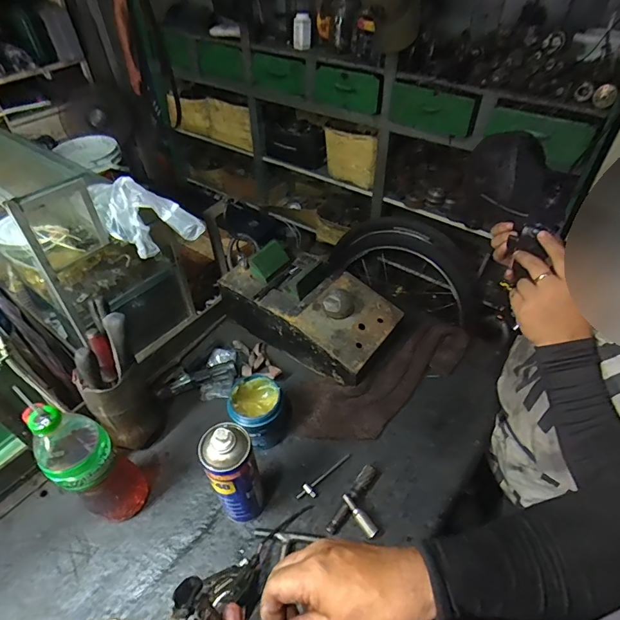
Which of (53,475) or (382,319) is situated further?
(382,319)

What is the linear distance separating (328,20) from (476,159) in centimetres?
116.2

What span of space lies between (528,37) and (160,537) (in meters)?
1.440

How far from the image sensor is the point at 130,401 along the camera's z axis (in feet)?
2.133

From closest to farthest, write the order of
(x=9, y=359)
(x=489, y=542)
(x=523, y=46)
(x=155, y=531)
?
(x=489, y=542)
(x=9, y=359)
(x=155, y=531)
(x=523, y=46)

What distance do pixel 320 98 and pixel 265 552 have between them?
4.835ft

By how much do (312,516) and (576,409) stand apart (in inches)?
15.87

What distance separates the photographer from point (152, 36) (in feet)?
5.791

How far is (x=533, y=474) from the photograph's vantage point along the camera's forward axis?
2.160ft

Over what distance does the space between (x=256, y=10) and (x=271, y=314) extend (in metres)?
1.504

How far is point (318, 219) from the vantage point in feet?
5.948

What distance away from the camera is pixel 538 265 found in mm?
508

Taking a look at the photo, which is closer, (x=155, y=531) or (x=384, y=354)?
(x=155, y=531)

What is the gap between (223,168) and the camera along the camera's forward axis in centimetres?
215.4

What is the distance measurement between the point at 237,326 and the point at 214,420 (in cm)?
22.9

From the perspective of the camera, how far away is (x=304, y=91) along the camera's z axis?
152.1 centimetres

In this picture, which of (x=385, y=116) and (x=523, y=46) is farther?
(x=385, y=116)

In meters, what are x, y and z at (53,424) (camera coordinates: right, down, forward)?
(-0.289, 0.129, 0.465)

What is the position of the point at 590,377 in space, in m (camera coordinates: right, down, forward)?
(0.328, 0.079, 0.484)

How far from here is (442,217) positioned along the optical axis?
1.481 meters

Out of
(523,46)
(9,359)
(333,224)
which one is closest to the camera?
(9,359)

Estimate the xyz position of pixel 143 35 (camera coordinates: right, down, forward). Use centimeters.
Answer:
(-72.6, -120.1, 180.3)

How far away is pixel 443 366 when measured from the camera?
822 millimetres
